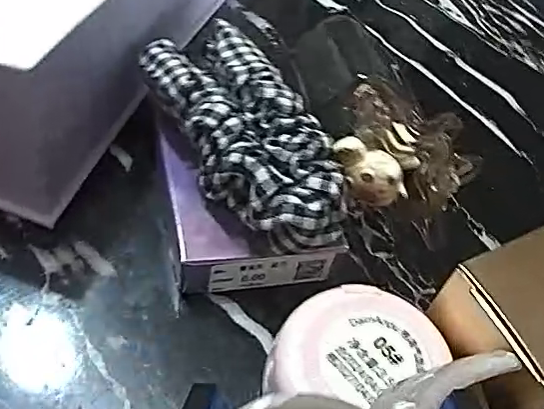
How far away does the checked scrunchie at pixel [267, 165] sit from the point where this was shot? No need to be exact. Spell it out. six inches
2.4 inches of clearance, enough for the checked scrunchie at pixel [267, 165]? yes
